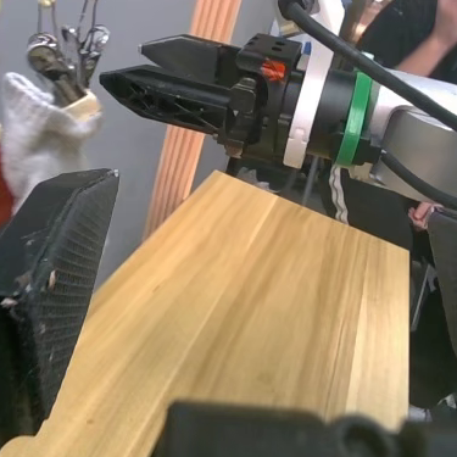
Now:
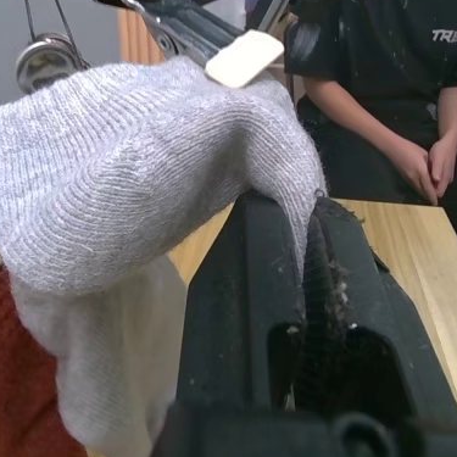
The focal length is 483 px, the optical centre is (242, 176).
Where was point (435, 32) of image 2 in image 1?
out of view
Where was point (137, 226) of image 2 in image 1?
moved
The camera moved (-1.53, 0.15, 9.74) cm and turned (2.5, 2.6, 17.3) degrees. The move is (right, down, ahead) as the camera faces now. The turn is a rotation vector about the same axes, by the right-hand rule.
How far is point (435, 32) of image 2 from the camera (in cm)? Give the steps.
In image 1: out of view, so can't triangulate
Depth by eye ≈ 94.6 cm
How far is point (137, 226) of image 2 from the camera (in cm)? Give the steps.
In image 1: it moved, so can't triangulate
Depth by eye ≈ 8.2 cm
